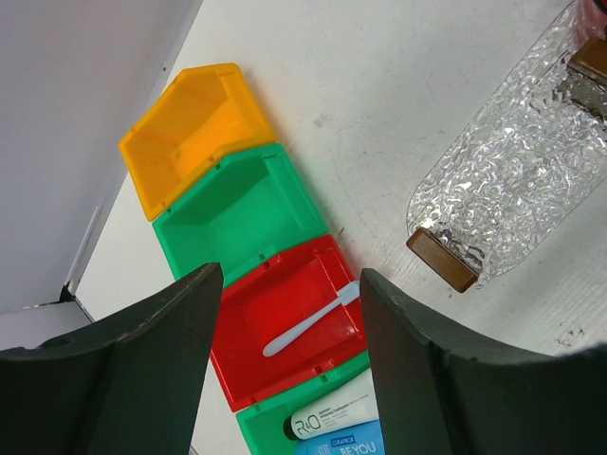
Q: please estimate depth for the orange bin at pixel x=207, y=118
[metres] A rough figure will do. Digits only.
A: 0.50
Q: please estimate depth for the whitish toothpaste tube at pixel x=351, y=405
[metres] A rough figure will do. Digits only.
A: 0.37
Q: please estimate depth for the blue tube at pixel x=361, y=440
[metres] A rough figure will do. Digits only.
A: 0.37
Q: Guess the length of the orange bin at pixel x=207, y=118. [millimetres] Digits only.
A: 184
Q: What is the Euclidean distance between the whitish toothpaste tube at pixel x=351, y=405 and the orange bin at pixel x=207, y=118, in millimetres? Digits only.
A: 395
